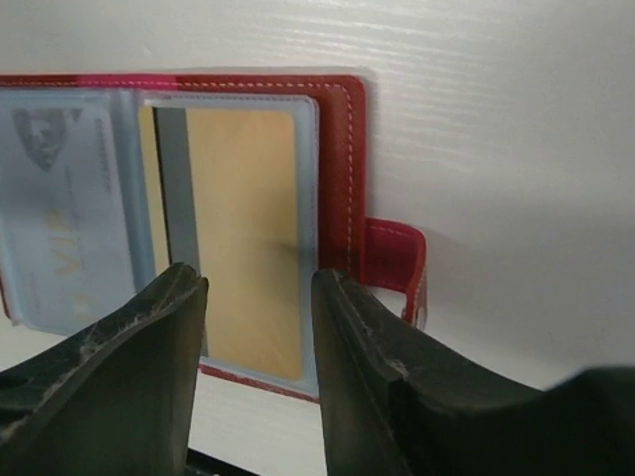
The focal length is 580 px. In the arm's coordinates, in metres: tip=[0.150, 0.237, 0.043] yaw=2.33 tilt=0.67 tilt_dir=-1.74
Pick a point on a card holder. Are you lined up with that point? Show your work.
Card holder: at (370, 247)
Spot straight below the gripper: (297, 237)
Offset right in the image ≈ 0.021 m
Offset up in the image ≈ -0.002 m
Image right, in the arm's axes = (cos(yaw), sin(yaw)) = (cos(2.33), sin(2.33)) = (-0.688, 0.725)
Image up, in the arm's axes = (-sin(yaw), cos(yaw)) = (-0.725, -0.688)
Move = offset right × image right + offset up × image up = 0.021 × (-0.688, 0.725) + (-0.002) × (-0.725, -0.688) = (-0.013, 0.017) m
New position = tip + move = (0.150, 0.237) + (-0.013, 0.017) = (0.137, 0.254) m
Length of the move = √((-0.013)² + 0.017²) = 0.021 m
Lined up (within 0.02 m)? 0.021 ≥ 0.02, so no
